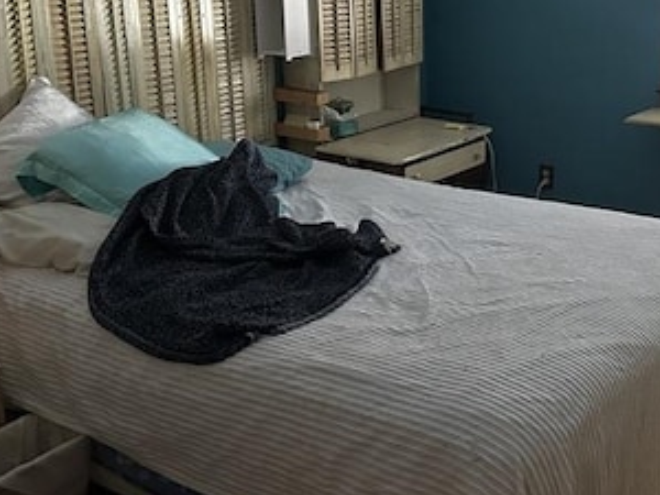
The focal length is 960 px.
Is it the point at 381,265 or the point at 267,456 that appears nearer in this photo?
the point at 267,456

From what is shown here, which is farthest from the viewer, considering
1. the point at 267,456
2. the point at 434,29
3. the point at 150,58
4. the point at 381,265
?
the point at 434,29

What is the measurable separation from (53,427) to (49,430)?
2 centimetres

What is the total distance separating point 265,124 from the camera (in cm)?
411

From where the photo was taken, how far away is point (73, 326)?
250 centimetres

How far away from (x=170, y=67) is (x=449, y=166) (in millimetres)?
1259

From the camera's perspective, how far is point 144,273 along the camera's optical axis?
261 cm

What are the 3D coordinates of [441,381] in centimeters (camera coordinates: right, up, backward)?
(23, -28, -200)

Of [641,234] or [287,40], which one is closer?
[641,234]

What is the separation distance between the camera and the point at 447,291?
2461 mm

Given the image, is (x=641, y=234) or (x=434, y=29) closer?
(x=641, y=234)

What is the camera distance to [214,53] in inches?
149

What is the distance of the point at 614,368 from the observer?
2048 millimetres

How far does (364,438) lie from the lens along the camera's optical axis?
6.43 feet

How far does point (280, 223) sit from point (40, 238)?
659 mm

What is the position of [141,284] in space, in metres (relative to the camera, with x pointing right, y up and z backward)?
(-0.49, -0.09, -2.56)

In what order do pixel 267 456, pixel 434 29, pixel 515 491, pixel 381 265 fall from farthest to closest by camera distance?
pixel 434 29, pixel 381 265, pixel 267 456, pixel 515 491

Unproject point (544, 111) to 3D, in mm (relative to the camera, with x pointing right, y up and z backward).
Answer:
(1016, 646, -4424)

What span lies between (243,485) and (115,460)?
1.66 ft

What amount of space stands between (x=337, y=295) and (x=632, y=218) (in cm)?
107

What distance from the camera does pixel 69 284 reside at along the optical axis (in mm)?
2652

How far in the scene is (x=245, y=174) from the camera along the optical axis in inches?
120

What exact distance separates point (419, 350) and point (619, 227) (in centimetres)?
102
